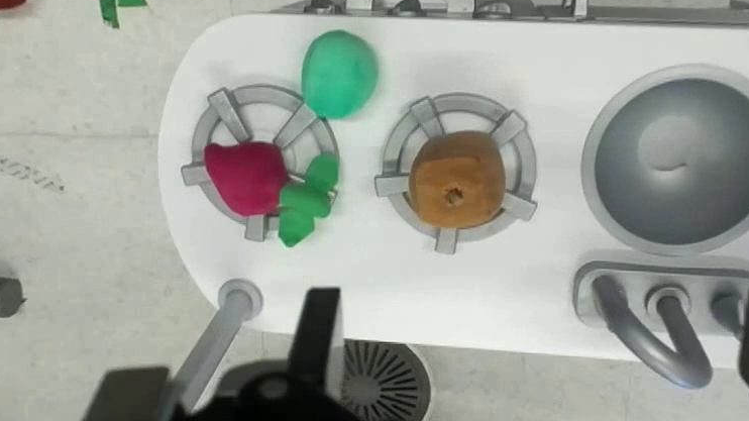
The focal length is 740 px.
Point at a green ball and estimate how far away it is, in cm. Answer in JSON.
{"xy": [338, 74], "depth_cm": 56.7}
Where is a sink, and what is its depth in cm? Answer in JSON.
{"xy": [682, 160], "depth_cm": 62.7}
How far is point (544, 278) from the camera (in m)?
0.667
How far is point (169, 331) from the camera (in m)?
1.302
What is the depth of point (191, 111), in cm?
65.4
